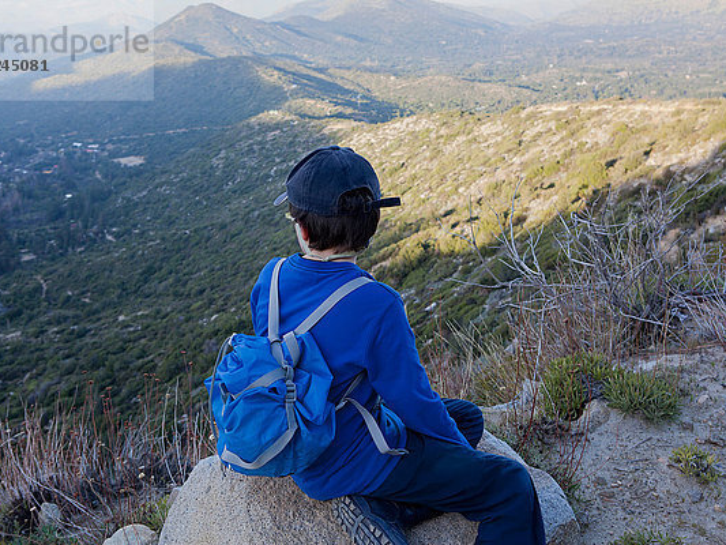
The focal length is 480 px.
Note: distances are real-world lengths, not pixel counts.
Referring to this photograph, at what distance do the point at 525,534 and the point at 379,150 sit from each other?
36.5 metres

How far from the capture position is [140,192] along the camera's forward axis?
5715 cm

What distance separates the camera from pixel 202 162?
57712mm

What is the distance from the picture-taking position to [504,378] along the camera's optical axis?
350 centimetres

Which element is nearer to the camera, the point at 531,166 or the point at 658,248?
the point at 658,248

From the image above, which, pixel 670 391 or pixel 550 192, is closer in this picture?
pixel 670 391

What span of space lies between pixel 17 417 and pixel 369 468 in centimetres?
1987

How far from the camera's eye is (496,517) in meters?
1.66

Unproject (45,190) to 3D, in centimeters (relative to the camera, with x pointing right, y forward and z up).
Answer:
(-4552, 6778, 1183)

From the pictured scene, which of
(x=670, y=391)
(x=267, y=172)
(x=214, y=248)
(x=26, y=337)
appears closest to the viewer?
(x=670, y=391)

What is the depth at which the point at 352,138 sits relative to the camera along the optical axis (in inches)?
1705

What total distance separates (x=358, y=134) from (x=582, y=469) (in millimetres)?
43933

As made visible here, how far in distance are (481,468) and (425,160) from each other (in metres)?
29.2

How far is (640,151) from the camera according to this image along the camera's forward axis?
1504cm

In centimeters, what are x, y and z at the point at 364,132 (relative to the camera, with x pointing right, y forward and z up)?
(11, 4403, 1290)

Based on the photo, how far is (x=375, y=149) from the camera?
3745cm

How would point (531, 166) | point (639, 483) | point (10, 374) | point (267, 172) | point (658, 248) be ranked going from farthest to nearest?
point (267, 172) → point (10, 374) → point (531, 166) → point (658, 248) → point (639, 483)

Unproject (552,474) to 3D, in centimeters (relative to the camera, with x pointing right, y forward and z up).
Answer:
(94, 239, -101)

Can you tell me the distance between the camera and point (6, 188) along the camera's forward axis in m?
67.7

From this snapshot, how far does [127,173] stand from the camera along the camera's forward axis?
6781 cm

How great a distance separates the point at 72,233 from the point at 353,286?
2265 inches

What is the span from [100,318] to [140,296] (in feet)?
8.97

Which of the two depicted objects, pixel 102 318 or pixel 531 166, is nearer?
pixel 531 166
